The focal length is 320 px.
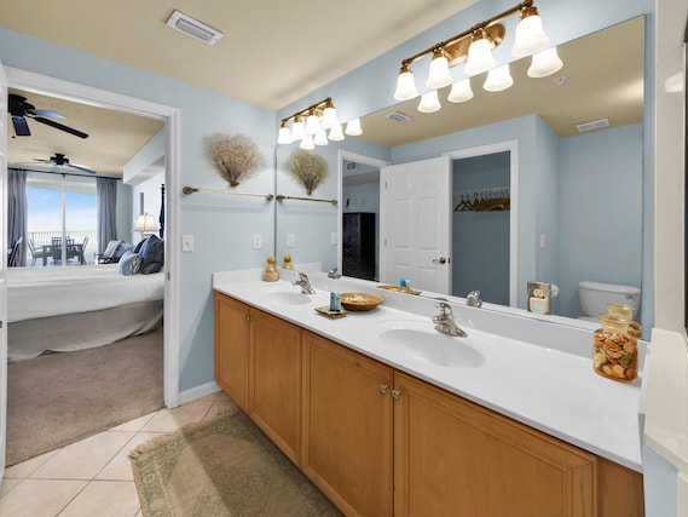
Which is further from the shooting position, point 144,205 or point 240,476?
point 144,205

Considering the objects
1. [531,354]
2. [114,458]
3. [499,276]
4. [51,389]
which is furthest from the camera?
[51,389]

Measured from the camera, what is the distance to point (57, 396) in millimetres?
2224

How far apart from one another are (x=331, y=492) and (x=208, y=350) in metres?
1.48

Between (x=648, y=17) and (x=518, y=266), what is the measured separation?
0.88 m

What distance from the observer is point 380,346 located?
1.18 m

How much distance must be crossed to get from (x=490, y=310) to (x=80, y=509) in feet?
6.56

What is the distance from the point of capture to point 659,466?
0.45m

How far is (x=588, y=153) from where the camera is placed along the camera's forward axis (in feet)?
3.76

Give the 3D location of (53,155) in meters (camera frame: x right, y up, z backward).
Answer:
(-4.62, 1.63, -4.83)

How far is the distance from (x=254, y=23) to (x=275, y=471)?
7.36 ft

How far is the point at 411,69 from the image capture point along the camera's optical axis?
5.57ft

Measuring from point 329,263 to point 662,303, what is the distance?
70.0 inches

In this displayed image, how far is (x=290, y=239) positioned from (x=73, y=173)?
654 centimetres

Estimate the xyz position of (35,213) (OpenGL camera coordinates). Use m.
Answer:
(-6.32, 0.92, -6.19)

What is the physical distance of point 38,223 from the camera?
246 inches

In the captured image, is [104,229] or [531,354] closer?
[531,354]

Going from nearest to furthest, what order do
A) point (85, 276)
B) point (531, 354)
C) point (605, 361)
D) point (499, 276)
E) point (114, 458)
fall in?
point (605, 361) < point (531, 354) < point (499, 276) < point (114, 458) < point (85, 276)

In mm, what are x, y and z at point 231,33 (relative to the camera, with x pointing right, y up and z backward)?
(-591, 1174, -1634)

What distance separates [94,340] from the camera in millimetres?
3188

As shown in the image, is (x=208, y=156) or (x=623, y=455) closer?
(x=623, y=455)

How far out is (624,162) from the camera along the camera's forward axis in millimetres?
1094

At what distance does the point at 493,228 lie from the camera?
1.40 metres
